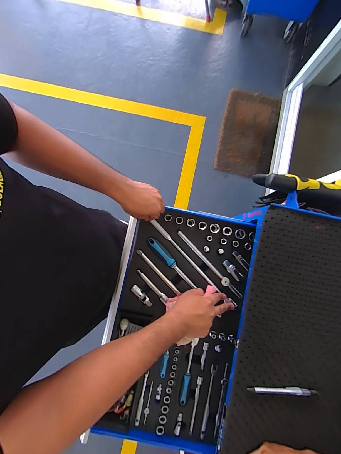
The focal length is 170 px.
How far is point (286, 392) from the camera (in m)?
0.352
